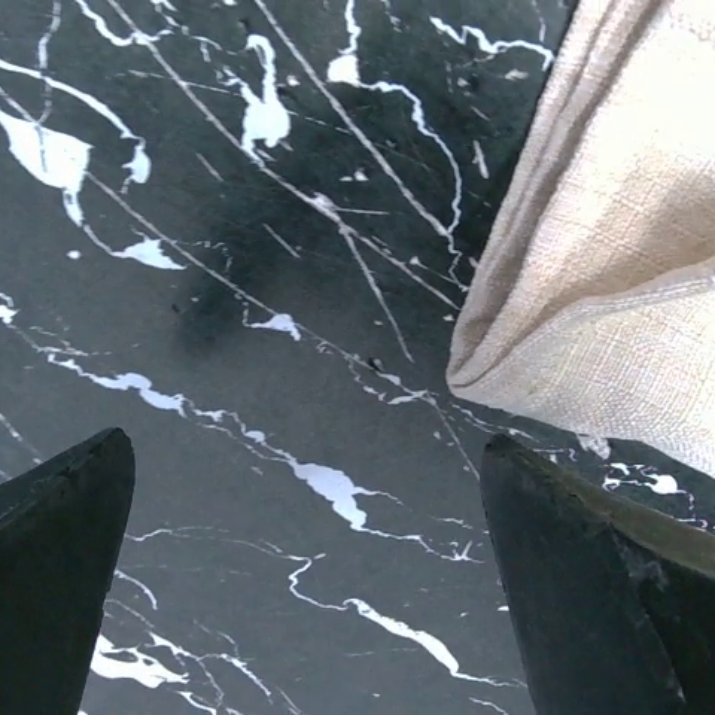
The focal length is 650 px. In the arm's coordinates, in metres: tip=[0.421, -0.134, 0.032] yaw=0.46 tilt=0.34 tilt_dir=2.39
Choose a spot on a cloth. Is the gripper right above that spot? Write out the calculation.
Cloth: pixel (709, 309)
Spot straight below the gripper: (312, 400)
Error right in the image: about 0.084 m
Error up in the image: about 0.034 m
Image right, in the arm's axes = (cos(yaw), sin(yaw)) = (cos(0.46), sin(0.46)) = (0.896, 0.444)
Image up, in the arm's axes = (-sin(yaw), cos(yaw)) = (-0.444, 0.896)
Move = error right * image right + error up * image up = 0.084 * (0.896, 0.444) + 0.034 * (-0.444, 0.896) = (0.060, 0.068) m
Goal = tip + move = (0.421, -0.134) + (0.060, 0.068) = (0.481, -0.066) m
Length of the move = sqrt(0.060^2 + 0.068^2) = 0.091 m
Lined up (within 0.02 m)? 0.091 >= 0.02, so no
